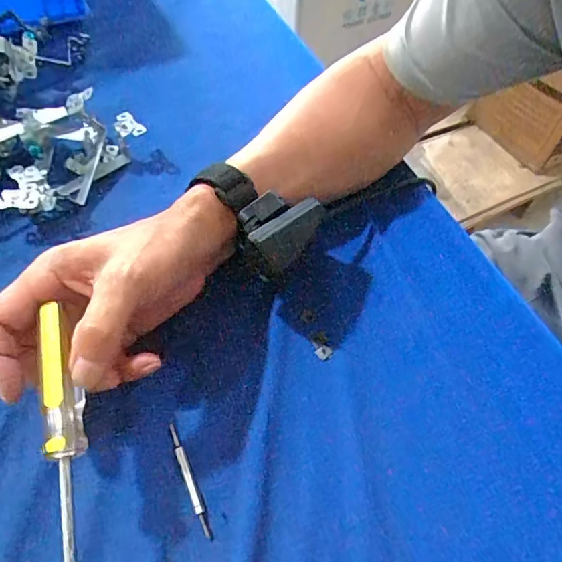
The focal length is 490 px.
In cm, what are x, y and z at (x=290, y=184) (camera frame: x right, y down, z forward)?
(0.7, -7.1, 36.6)

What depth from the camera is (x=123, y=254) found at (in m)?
0.277

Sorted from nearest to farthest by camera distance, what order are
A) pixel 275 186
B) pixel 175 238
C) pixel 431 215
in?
pixel 175 238 → pixel 275 186 → pixel 431 215

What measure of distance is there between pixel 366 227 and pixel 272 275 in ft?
0.323

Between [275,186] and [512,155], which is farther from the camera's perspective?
[512,155]

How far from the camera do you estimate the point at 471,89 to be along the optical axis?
0.356m

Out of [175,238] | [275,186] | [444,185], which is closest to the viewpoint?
[175,238]

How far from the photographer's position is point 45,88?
462mm

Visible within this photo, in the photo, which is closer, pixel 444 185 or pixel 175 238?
pixel 175 238

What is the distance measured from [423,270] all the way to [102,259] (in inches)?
10.68

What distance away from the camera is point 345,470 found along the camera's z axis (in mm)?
364

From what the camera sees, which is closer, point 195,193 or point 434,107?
point 195,193

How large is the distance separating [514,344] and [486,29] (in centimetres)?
28.1

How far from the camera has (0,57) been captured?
420mm

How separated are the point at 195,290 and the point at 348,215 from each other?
0.144 metres

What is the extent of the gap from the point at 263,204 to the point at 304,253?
60 mm

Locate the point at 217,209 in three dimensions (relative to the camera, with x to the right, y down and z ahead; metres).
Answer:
(-0.041, -0.047, 0.323)

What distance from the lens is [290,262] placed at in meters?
0.362

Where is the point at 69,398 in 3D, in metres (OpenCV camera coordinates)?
(-0.109, 0.060, 0.253)

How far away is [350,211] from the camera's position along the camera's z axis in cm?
40.1

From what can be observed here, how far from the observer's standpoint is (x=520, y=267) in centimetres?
51.6

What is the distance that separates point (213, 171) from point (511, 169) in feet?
4.144

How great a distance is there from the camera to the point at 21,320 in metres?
0.267
